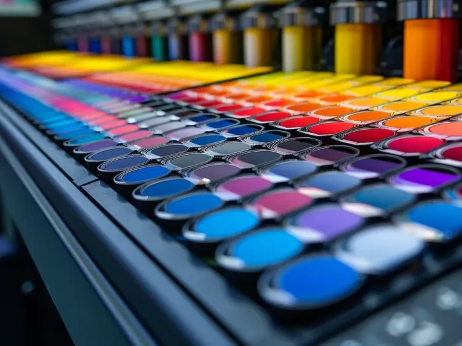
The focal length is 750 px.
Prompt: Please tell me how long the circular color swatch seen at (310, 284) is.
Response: From one end to the other, the circular color swatch seen at (310, 284) is roughly 1.3 in.

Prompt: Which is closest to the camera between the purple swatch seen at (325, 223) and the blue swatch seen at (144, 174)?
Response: Of the two, the purple swatch seen at (325, 223) and the blue swatch seen at (144, 174), the one nearest the camera is the purple swatch.

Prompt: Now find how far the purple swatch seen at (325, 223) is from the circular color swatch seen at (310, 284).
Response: The circular color swatch seen at (310, 284) and the purple swatch seen at (325, 223) are 1.4 in apart.

